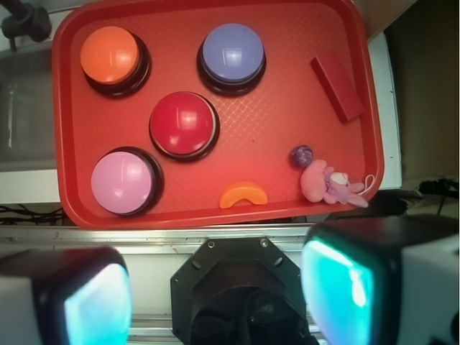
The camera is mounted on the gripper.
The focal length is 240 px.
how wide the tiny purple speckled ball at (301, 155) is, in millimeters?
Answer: 26 mm
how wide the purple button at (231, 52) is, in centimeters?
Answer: 7.5 cm
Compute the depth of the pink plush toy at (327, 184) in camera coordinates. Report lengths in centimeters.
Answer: 27.6 cm
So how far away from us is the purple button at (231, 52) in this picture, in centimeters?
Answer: 26.9 cm
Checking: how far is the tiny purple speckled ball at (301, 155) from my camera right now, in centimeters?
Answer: 27.8 cm
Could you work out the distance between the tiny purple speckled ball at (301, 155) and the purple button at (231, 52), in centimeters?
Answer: 14.5 cm
